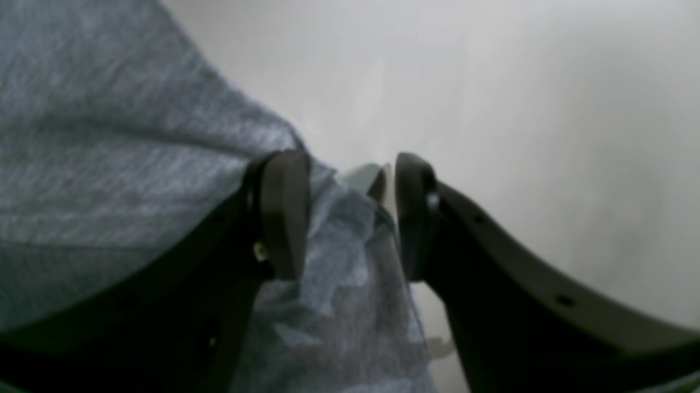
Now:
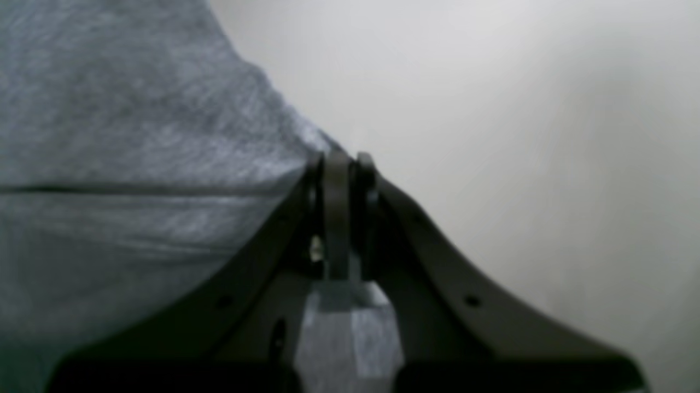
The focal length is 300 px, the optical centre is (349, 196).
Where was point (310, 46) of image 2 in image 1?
[399, 50]
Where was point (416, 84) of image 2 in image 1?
[528, 95]
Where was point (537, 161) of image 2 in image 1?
[656, 183]
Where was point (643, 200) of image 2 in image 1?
out of view
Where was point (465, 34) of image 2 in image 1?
[602, 26]
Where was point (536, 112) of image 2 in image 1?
[669, 124]
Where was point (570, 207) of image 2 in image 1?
[680, 234]
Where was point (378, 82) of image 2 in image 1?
[480, 94]
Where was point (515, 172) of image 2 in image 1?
[628, 197]
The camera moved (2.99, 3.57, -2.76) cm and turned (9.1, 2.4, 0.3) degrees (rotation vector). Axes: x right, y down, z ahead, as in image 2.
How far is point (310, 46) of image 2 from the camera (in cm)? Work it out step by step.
Match in image 1: (399, 50)
Lens distortion: small
Corrected for the turn = (399, 50) rotated by (-9.1, -2.4, -0.3) degrees = (383, 106)
Parallax in x = 383 − 310 = 73 px
Pixels from centre = 383 − 349 = 34 px
Depth = (focal length × move right − pixels from centre × move ahead) / parallax = (300 × 2.99 − 34 × (-2.76)) / 73 = (897 − (-93.84)) / 73 = 990.84 / 73 = 13.6 cm
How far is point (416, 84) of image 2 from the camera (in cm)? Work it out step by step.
Match in image 1: (528, 95)
Lens distortion: small
Corrected for the turn = (528, 95) rotated by (-9.1, -2.4, -0.3) degrees = (505, 147)
Parallax in x = 505 − 416 = 89 px
Pixels from centre = 505 − 349 = 156 px
Depth = (focal length × move right − pixels from centre × move ahead) / parallax = (300 × 2.99 − 156 × (-2.76)) / 89 = (897 − (-430.56)) / 89 = 1327.56 / 89 = 14.9 cm
